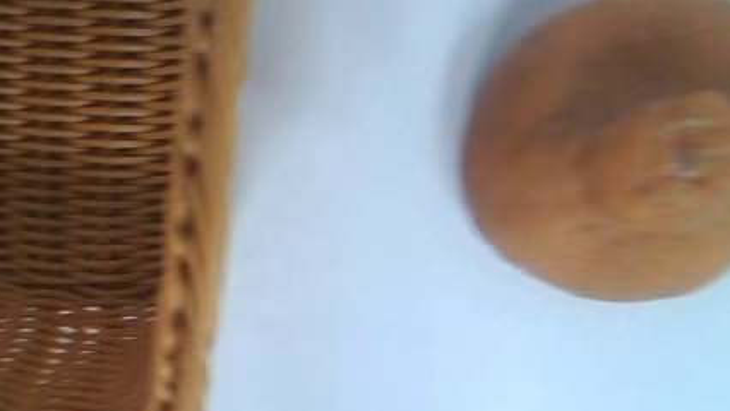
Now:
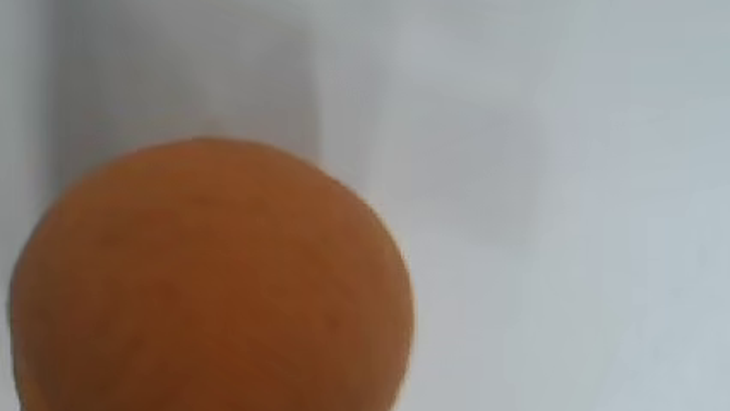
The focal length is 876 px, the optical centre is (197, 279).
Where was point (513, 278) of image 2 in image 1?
out of view
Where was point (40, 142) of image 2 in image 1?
[519, 11]
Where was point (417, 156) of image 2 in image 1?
out of view
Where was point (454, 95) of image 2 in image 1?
out of view
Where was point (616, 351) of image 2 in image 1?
out of view
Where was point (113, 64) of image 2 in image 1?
out of view
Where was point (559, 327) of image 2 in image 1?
out of view
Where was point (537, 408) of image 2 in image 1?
out of view
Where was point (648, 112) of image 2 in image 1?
out of view
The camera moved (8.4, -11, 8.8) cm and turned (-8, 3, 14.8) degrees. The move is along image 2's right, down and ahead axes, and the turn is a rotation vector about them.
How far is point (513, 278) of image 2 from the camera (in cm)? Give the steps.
Same point in image 1: out of view, so can't triangulate
Depth ≈ 15.8 cm
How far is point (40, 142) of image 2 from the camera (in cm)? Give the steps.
Same point in image 1: (519, 11)
Lens distortion: small
Without the rotation = (519, 11) rotated by (8, -3, -14.8) degrees = (388, -196)
Shift in x = 388 − 40 = 348 px
Pixels from centre = 388 − 197 = 191 px
Depth = (focal length × move right − pixels from centre × move ahead) ÷ shift = (876 × 8.4 − 191 × 8.8) ÷ 348 = (7358.4 − 1680.8) ÷ 348 = 5677.6 ÷ 348 = 16.3 cm
